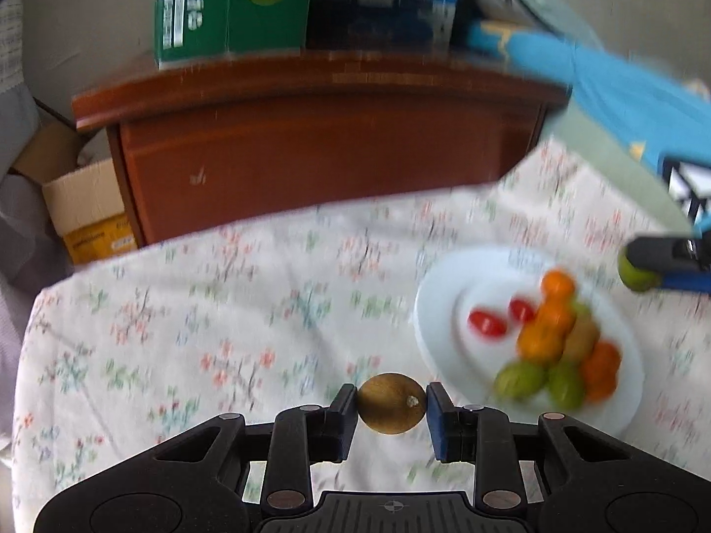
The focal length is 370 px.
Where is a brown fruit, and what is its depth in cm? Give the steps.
Location: (389, 399)
Opposite edges: (391, 373), (391, 434)
Size in pixels = 434 - 373 = 61 px
Physical size: about 2.4 cm
Distance = focal length * physical size / size in pixels = 370 * 2.4 / 61 = 14.6 cm
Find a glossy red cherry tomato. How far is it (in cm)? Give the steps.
Location: (486, 322)
Opposite edges: (469, 315), (506, 332)
Size in pixels = sqrt((506 - 469)^2 + (332 - 315)^2) = 41 px
Physical size: about 3.1 cm
Distance = focal length * physical size / size in pixels = 370 * 3.1 / 41 = 28.0 cm
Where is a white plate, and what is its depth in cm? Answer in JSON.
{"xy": [472, 277], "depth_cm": 31.9}
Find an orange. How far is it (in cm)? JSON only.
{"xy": [540, 344], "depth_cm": 25.0}
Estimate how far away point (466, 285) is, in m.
0.31
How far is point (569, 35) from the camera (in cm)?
35.8
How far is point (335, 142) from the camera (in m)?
0.30
